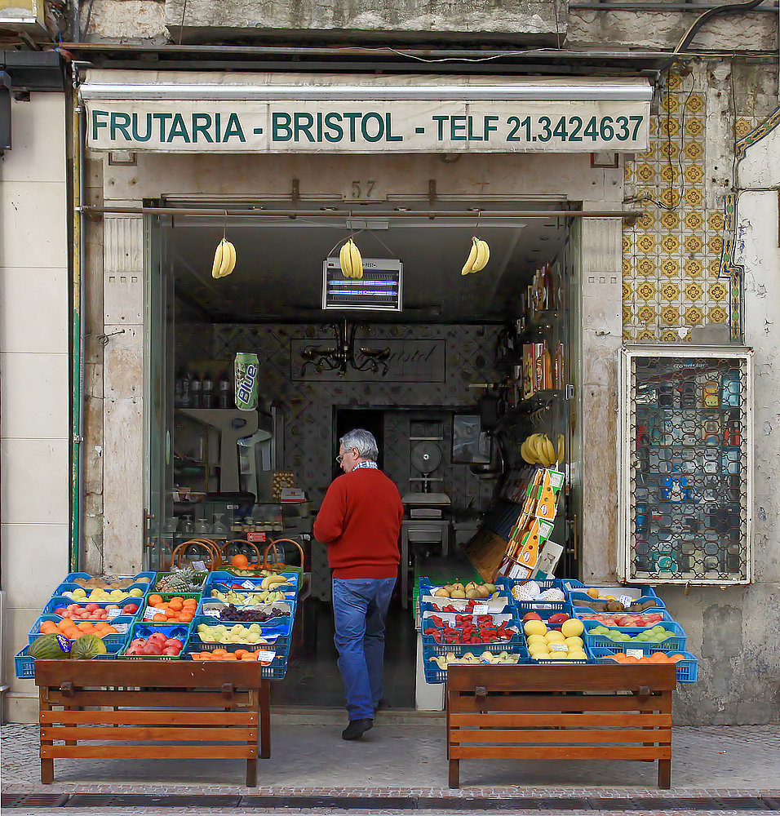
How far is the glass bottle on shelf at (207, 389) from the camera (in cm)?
985.2
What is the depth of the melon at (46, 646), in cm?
473.0
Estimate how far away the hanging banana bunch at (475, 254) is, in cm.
560.9
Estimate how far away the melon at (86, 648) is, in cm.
480.1
